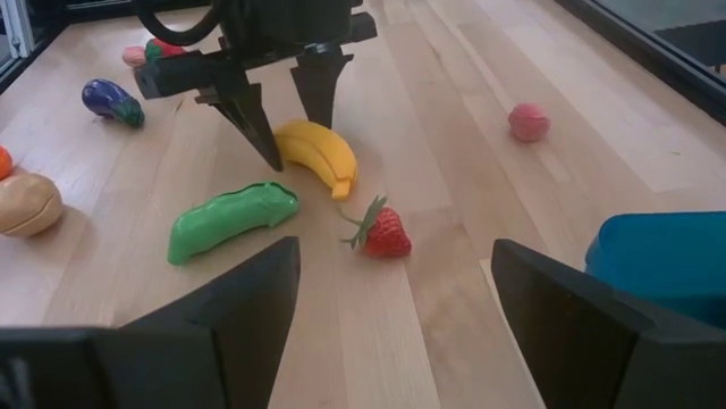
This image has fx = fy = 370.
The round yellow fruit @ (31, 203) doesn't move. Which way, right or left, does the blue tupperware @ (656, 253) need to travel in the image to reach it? left
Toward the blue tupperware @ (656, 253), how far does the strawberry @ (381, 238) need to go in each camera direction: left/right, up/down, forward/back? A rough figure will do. right: 0.14m; down: 0.00m; back: 0.05m
